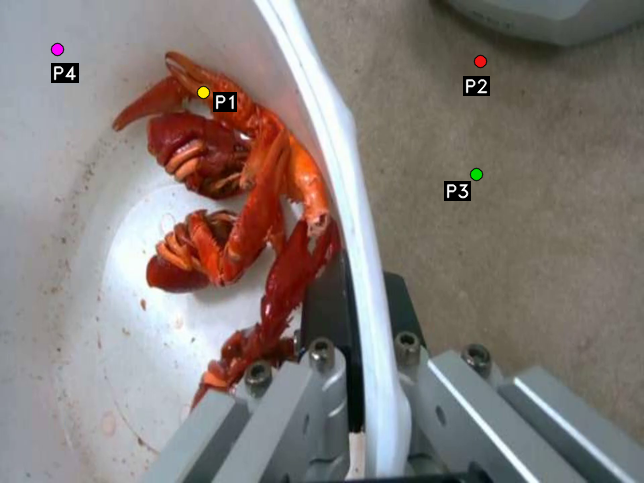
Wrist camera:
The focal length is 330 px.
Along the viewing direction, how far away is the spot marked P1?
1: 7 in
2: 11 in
1
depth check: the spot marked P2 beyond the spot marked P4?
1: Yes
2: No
1
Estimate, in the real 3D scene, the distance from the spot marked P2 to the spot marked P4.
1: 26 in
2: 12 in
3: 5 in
1
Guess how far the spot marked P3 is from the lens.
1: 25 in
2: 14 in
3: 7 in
1
